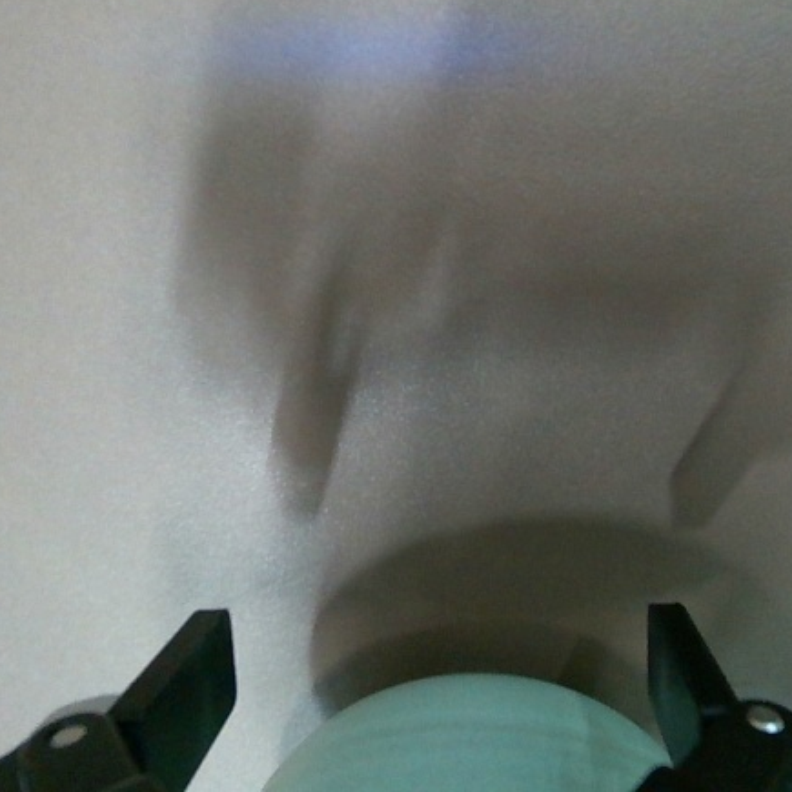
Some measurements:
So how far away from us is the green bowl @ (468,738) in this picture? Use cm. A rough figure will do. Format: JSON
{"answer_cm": 15}
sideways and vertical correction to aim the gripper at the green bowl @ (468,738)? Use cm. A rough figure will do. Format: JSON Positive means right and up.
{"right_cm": 1, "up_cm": -2}
